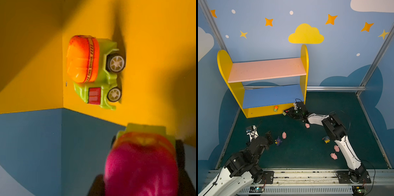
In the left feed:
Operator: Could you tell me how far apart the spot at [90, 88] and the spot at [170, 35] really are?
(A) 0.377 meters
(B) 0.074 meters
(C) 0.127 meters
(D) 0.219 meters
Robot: B
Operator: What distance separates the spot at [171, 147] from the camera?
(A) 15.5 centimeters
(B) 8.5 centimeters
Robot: B
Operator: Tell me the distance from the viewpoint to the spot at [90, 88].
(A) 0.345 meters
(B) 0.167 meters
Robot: B
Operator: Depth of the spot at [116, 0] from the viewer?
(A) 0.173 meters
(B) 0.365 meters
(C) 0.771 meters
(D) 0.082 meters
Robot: A
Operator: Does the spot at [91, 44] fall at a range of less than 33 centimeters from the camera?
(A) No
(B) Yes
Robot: B
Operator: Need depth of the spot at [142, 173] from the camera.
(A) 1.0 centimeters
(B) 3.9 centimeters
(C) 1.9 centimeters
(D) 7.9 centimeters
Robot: D
